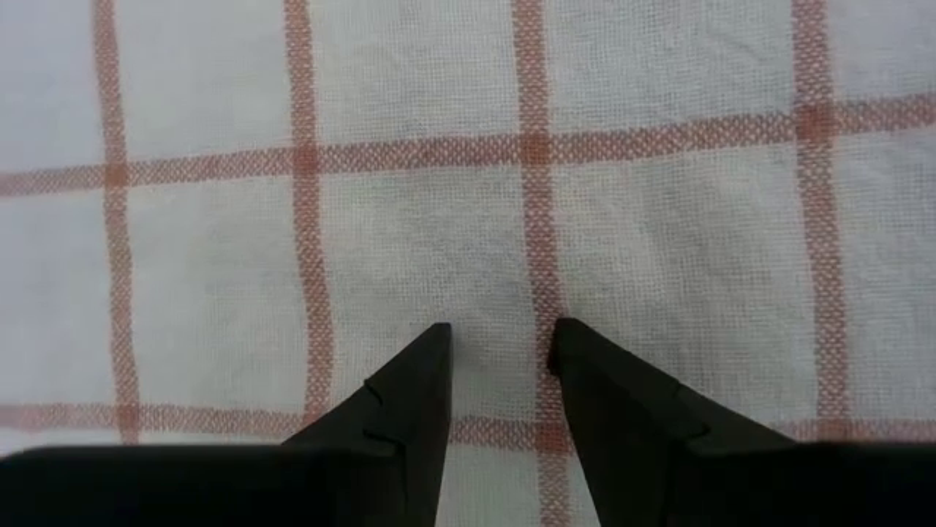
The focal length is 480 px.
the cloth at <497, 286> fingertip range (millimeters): 15
